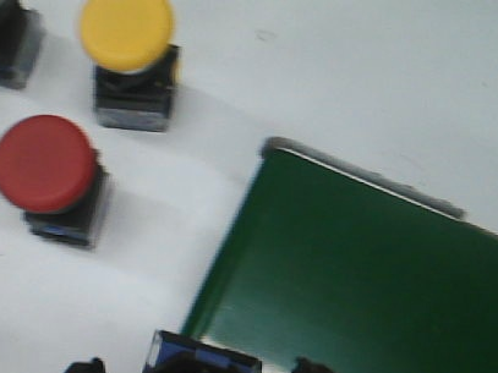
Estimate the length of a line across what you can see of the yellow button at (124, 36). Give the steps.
Actual size ≈ 3.5 cm
Endpoints: (81, 36), (170, 36)
Apparent size = 170 − 81 = 89 px
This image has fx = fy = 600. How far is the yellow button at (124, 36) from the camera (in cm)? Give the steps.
Distance from the camera = focal length × actual size / apparent size = 600 × 3.5 / 89 = 23.6 cm
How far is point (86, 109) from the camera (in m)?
0.31
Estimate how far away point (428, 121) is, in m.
0.31
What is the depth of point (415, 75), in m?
0.32
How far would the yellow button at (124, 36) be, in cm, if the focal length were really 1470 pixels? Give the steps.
Distance from the camera = focal length × actual size / apparent size = 1470 × 3.5 / 89 = 57.8 cm
